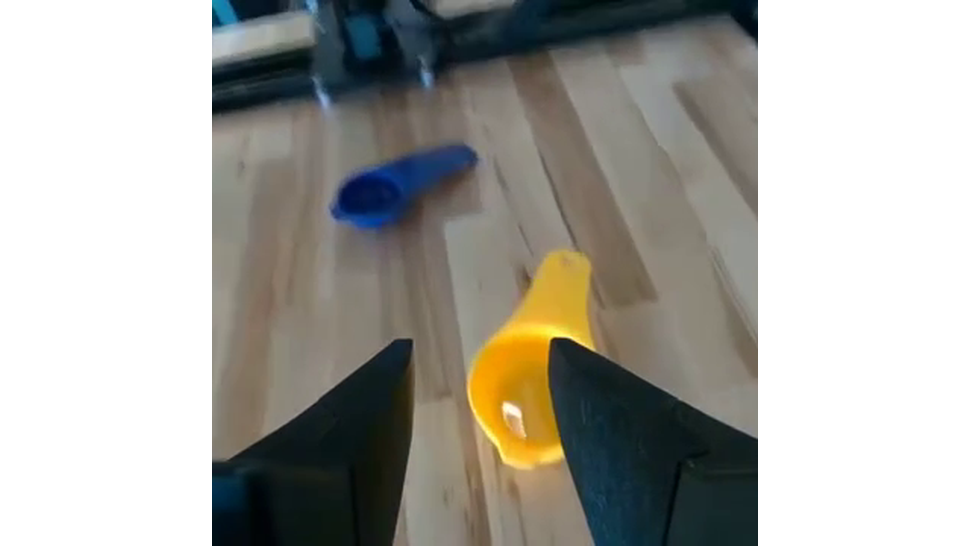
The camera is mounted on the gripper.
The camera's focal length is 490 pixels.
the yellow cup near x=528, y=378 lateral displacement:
right by 1.4 in
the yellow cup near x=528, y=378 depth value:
10.8 in
